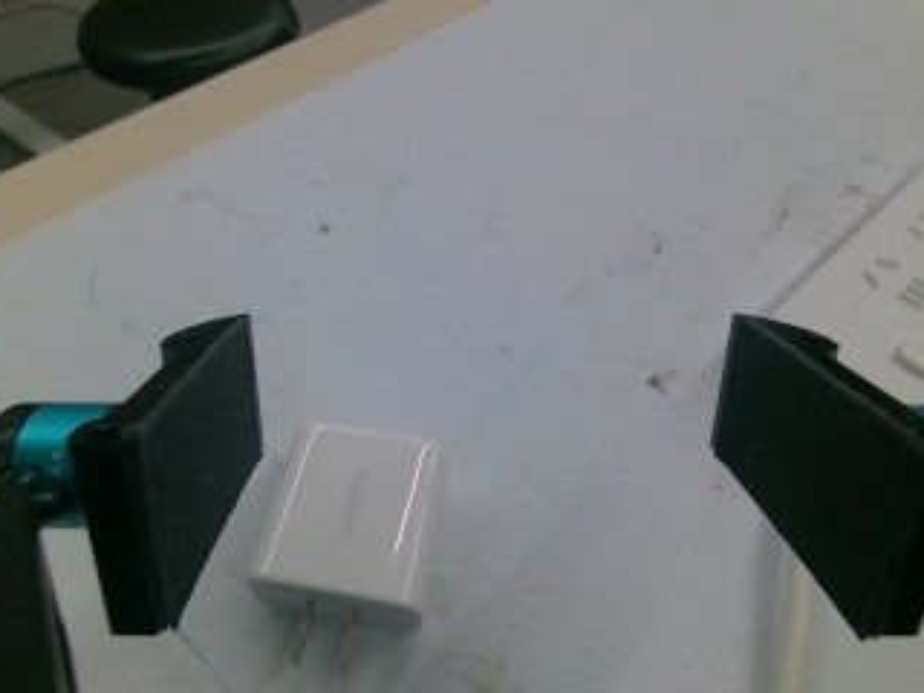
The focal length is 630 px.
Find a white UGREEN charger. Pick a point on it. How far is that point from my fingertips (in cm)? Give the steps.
Where the fingertips would meet: at (487, 388), depth ≈ 11.4 cm
White UGREEN charger: at (345, 547), depth ≈ 16.4 cm
Ahead = object depth − fingertip depth = 16.4 − 11.4 = 5.0 cm
Right of the fingertips ≈ -3.3 cm
Down from the fingertips ≈ 4.5 cm
Distance = √(ahead² + right² + down²) = √(5.0² + (-3.3)² + 4.5²) = 7.5 cm
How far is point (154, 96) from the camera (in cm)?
86.5
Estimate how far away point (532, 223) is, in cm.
28.9
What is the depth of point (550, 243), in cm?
28.1
